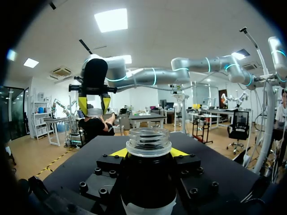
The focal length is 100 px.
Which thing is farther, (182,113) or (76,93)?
(76,93)

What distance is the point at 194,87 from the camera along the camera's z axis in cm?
447.6

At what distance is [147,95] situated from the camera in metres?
4.502

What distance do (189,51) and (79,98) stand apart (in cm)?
281.1

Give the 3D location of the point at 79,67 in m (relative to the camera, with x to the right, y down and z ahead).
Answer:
(-2.570, -1.663, 2.654)

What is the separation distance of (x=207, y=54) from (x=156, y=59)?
1637 millimetres

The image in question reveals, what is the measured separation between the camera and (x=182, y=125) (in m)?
2.360

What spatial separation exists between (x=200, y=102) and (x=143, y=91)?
9.921 feet

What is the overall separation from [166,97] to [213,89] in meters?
3.137

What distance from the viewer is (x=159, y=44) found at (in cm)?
189.4

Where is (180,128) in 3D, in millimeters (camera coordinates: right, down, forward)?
(1260, 664, 3468)

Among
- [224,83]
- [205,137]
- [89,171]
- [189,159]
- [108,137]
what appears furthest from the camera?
[224,83]

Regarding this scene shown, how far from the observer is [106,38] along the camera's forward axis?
1.512m

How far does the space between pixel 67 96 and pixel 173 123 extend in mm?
6023

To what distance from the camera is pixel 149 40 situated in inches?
68.49

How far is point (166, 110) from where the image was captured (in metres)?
4.202

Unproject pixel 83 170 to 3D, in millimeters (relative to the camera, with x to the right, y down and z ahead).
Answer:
(-233, 218, 235)

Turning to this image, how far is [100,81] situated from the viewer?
0.798ft

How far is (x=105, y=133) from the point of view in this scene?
1551 mm

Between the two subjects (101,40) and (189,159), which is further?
(101,40)

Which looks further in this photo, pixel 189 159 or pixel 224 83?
pixel 224 83

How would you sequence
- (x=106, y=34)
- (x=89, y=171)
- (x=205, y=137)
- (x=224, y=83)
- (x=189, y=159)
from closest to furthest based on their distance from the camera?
(x=189, y=159), (x=89, y=171), (x=106, y=34), (x=205, y=137), (x=224, y=83)

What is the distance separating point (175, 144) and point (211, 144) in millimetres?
2068
